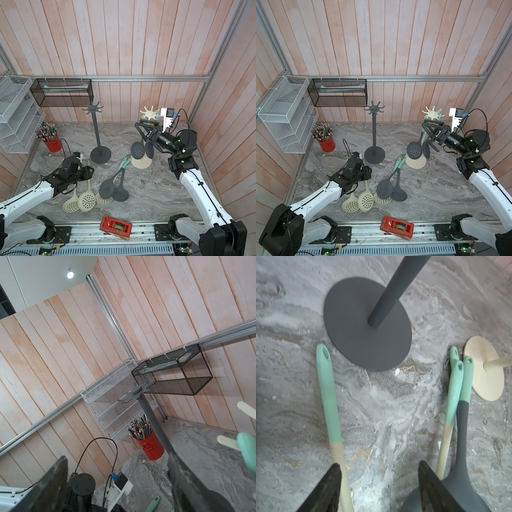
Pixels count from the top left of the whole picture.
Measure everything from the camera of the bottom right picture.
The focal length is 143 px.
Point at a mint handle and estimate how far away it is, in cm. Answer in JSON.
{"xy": [328, 393], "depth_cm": 16.0}
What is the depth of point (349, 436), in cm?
17.4
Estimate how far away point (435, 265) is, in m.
0.31
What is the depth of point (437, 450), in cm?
22.6
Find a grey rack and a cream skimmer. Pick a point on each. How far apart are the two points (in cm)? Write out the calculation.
Grey rack: pixel (367, 329), depth: about 20.8 cm
Cream skimmer: pixel (337, 446), depth: about 15.6 cm
Offset in the image plane: about 14.1 cm
Depth offset = 20.8 - 15.6 = 5.2 cm
Total distance = sqrt(offset in the image plane^2 + depth offset^2) = sqrt(14.1^2 + 5.2^2) = 15.0 cm
